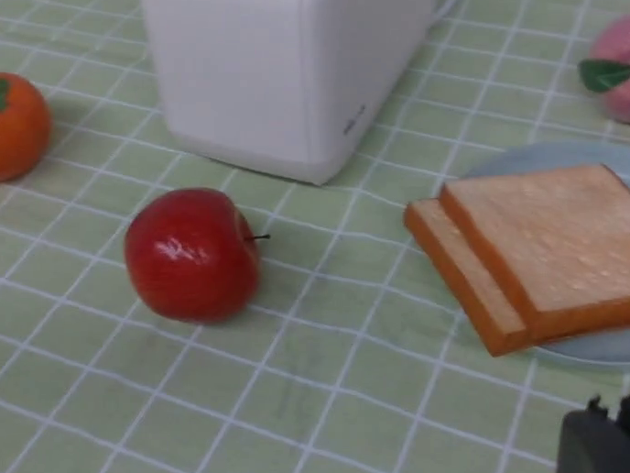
Operator: Given 30cm, is the spot at (562, 214) nearer the camera than that?
Robot: no
Operator: Judging from the image, how far is the spot at (415, 155) from the spot at (448, 291)? Use cm. A rough figure will do.
Robot: 14cm
Operator: Guess how far the spot at (211, 25) is from the lens. Use cm. A rough figure will do.
Robot: 51cm
Operator: From where this photo was taken, how far away is the spot at (415, 155)? Use cm. A rough figure will do.
Robot: 61cm
Operator: the depth at the spot at (90, 131)? Use cm. A rough figure will do.
Robot: 67cm
